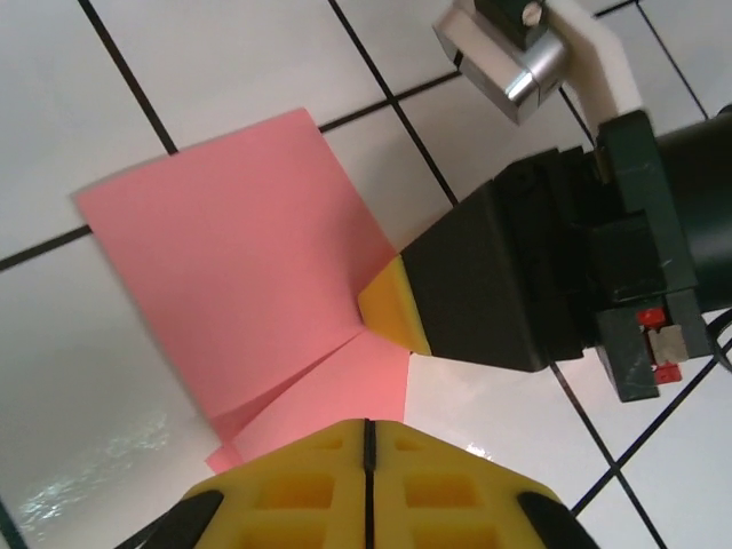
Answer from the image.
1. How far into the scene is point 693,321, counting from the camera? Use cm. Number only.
11
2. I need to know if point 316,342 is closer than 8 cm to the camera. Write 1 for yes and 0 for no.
0
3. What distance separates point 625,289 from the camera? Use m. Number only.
0.11
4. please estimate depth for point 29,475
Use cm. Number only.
14
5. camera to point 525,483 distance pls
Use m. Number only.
0.07
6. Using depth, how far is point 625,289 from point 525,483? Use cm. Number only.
6
